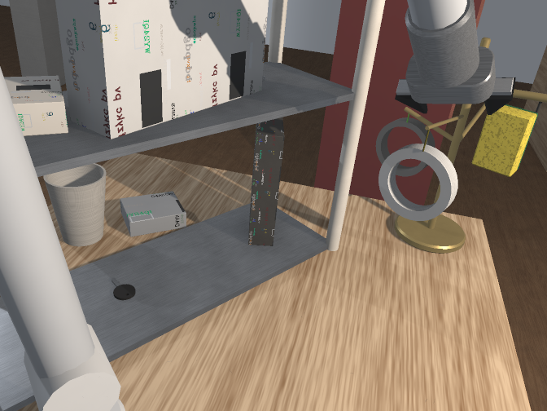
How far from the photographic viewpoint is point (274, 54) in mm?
730

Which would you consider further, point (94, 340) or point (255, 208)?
point (255, 208)

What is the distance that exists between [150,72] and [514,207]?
2.285 m

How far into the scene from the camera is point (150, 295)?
0.627 metres

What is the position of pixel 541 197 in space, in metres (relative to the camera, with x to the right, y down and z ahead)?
(1.353, -0.039, 2.464)

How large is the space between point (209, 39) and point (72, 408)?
1.184ft

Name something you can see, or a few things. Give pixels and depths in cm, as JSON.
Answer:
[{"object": "box", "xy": [152, 213], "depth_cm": 76.1}, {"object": "sponge", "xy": [505, 139], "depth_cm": 66.4}]

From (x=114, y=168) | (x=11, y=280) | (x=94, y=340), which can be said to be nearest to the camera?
(x=11, y=280)

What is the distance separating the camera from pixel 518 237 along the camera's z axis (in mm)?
2110

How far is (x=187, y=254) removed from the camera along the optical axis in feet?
2.320

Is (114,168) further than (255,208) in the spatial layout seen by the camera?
Yes

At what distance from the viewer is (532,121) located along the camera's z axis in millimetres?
647

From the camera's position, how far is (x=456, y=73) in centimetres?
45.0

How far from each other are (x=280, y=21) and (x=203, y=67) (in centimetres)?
24.4

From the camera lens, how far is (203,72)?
512 mm

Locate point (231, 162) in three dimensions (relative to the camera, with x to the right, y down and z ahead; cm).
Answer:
(-21.3, -21.7, 249.4)

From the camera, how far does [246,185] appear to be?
0.922 metres

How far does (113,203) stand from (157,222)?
119 millimetres
